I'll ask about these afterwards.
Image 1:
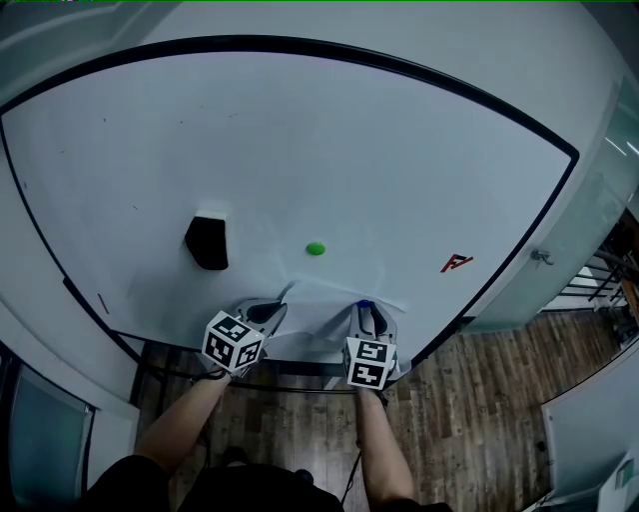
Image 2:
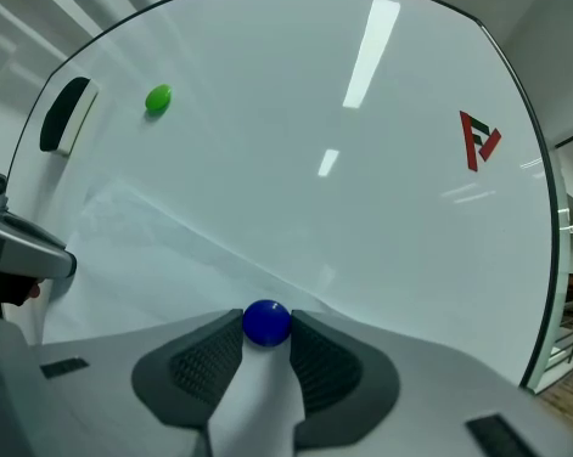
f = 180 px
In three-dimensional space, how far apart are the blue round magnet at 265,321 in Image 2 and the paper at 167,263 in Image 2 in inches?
~3.2 inches

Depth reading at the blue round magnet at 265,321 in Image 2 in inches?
~4.3 inches

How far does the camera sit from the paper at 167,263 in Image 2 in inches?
~4.6 inches

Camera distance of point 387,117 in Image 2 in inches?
~4.6 inches

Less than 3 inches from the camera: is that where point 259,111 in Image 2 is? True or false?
false

